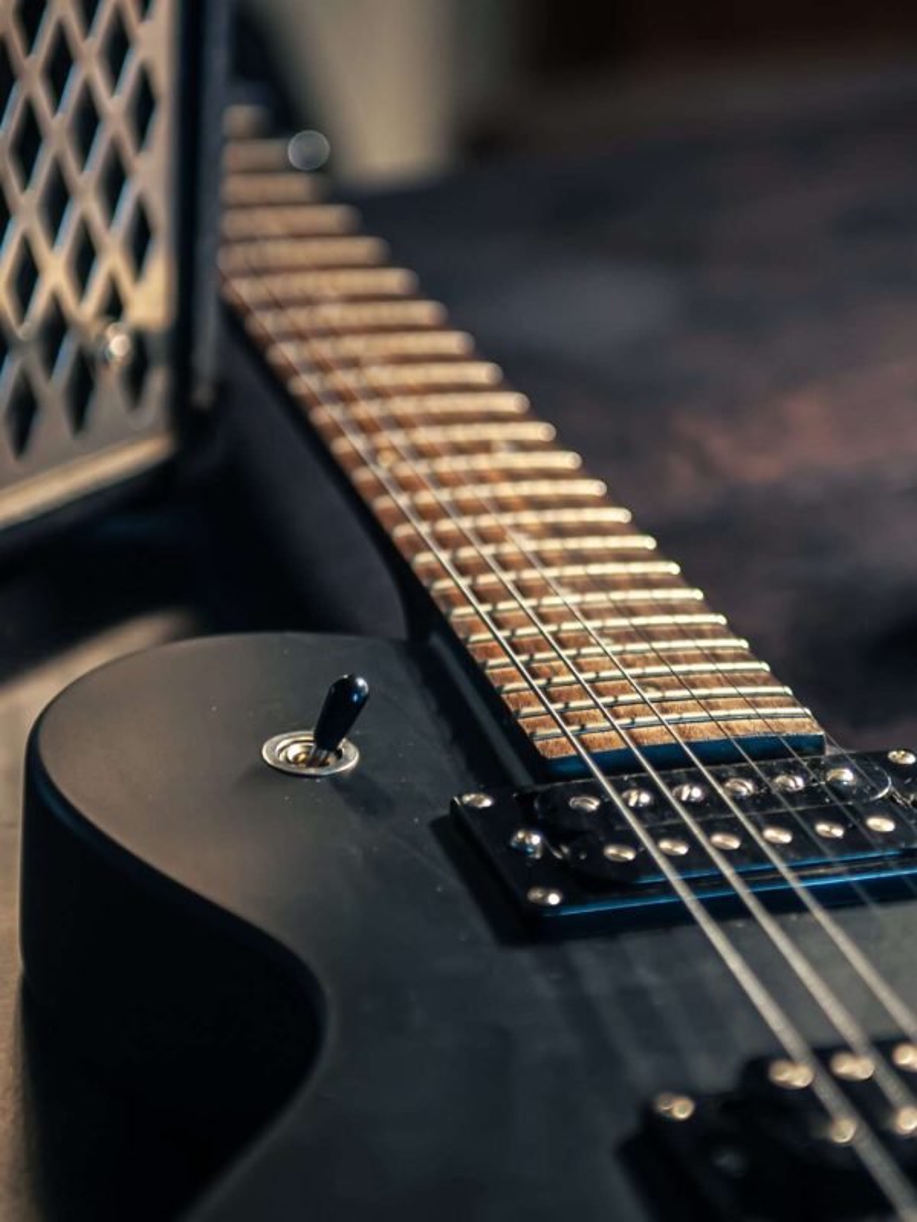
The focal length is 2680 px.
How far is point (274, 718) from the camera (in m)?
0.54
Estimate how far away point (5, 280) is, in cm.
62.9
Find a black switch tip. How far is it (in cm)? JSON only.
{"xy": [340, 712], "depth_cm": 51.8}
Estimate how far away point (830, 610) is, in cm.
65.4
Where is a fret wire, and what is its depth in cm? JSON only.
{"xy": [683, 720], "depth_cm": 54.6}
